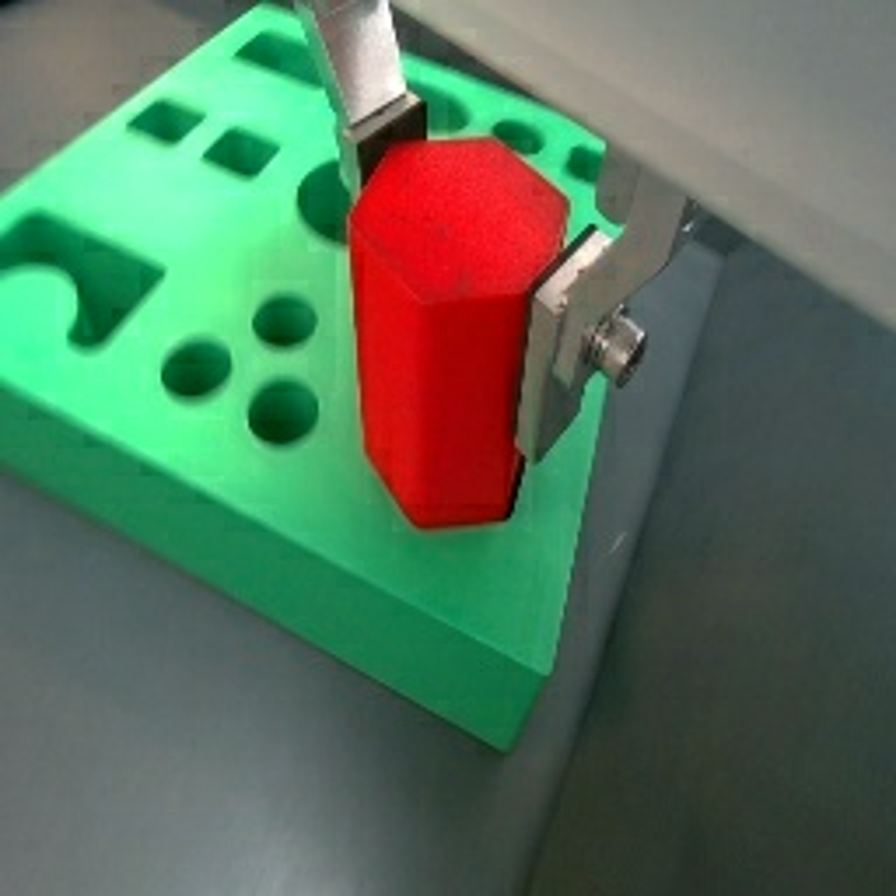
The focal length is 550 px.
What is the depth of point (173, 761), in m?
0.164
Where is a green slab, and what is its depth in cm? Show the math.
Pixel: (148, 383)
Endpoints: (71, 149), (534, 697)
Apparent span = √((534 - 71)² + (697 - 149)²) = 717 px
Real span ≈ 23.9 cm
Depth = focal length · real span / apparent span = 550 · 23.9 / 717 = 18.3 cm
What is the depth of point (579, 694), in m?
0.187
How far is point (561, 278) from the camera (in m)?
0.108
